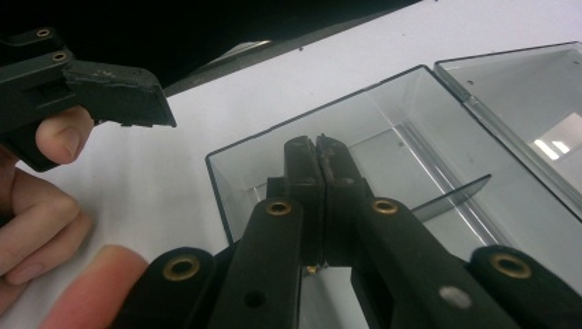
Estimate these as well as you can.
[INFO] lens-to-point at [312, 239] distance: 0.084 metres
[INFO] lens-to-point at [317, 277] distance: 0.150 metres
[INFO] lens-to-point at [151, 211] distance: 0.190 metres
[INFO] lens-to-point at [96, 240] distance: 0.186 metres
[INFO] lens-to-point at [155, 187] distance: 0.200 metres
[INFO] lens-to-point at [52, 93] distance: 0.124 metres
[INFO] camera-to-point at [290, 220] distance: 0.071 metres
